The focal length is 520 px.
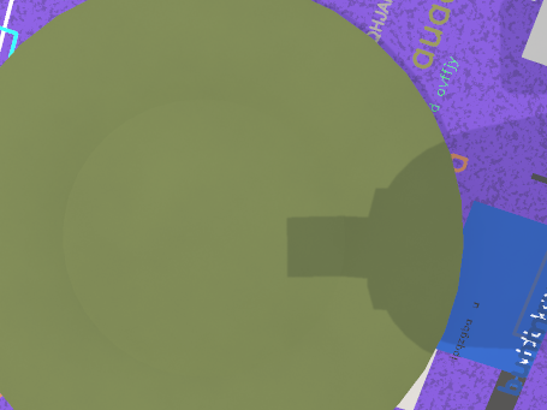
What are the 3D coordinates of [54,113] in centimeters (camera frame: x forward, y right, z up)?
(20.8, -8.9, 3.7)

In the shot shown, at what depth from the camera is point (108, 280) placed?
0.738 feet

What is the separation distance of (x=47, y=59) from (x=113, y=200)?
6.2 cm

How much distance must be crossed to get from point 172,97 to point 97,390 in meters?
0.131

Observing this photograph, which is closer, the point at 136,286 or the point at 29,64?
the point at 29,64

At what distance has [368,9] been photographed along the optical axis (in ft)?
0.725

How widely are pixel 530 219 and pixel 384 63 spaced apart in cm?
9.7

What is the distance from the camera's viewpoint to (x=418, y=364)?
0.224m

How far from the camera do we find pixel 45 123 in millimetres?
208

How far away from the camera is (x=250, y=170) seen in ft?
0.730

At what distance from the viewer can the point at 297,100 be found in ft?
0.708

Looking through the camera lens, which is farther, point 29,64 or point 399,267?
point 399,267

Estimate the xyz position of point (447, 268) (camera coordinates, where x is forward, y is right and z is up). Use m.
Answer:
(0.220, 0.072, -0.026)

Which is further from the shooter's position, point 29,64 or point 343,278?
point 343,278

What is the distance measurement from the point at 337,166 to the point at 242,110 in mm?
47

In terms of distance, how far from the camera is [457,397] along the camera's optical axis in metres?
0.245

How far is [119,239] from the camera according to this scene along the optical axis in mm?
223

